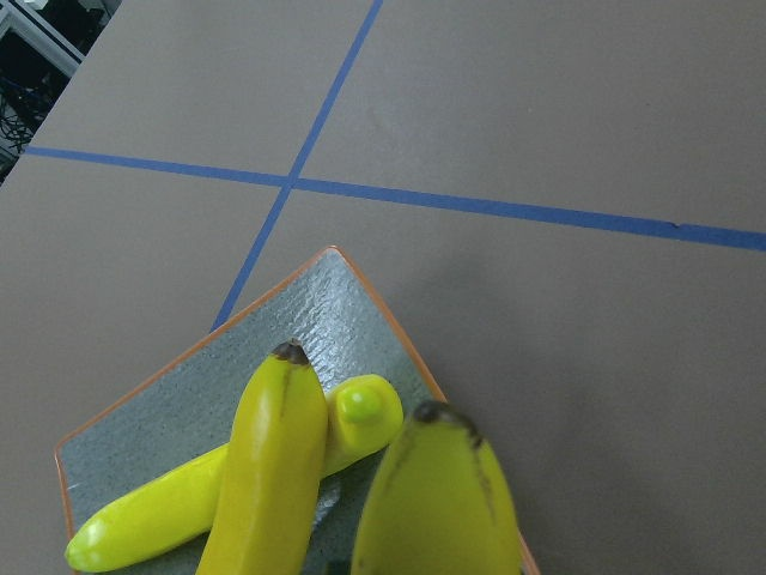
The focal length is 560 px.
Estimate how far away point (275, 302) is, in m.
0.310
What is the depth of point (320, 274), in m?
0.301
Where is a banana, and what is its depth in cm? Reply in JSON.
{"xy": [437, 514], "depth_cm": 12.6}
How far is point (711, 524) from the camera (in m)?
0.235
